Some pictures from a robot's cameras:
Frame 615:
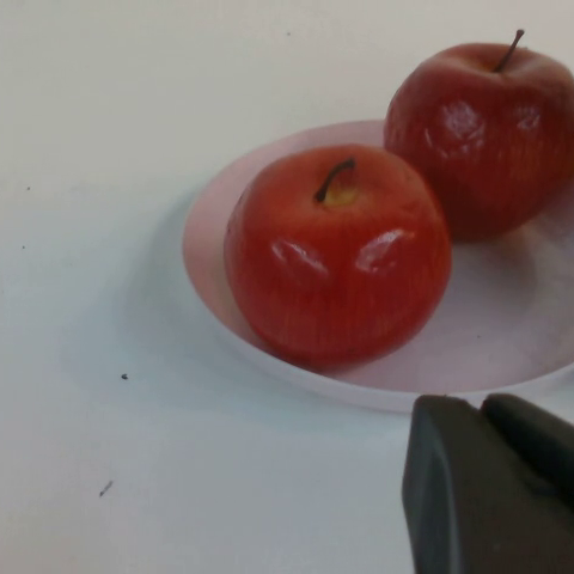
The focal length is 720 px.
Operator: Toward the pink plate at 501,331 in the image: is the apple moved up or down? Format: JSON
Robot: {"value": "down"}
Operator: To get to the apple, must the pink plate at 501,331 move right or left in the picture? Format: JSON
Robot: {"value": "left"}
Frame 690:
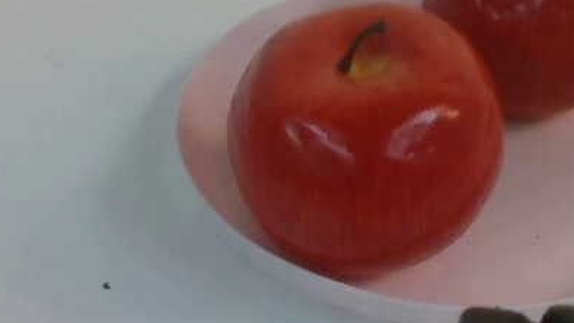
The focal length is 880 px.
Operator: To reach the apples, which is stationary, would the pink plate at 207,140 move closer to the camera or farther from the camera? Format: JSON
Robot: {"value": "closer"}
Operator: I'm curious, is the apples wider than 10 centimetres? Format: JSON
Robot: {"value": false}
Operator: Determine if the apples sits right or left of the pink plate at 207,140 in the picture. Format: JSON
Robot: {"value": "right"}
